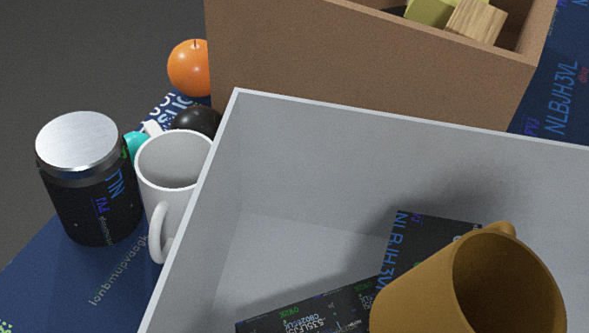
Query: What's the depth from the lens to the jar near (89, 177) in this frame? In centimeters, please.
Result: 47.9 centimeters
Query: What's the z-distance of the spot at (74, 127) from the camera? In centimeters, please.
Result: 49.6 centimeters
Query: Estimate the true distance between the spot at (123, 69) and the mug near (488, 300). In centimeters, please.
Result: 197.2 centimeters
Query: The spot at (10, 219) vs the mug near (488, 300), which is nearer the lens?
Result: the mug near (488, 300)
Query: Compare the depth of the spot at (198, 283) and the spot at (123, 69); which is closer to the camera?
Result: the spot at (198, 283)
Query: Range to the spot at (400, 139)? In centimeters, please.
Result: 47.0 centimeters
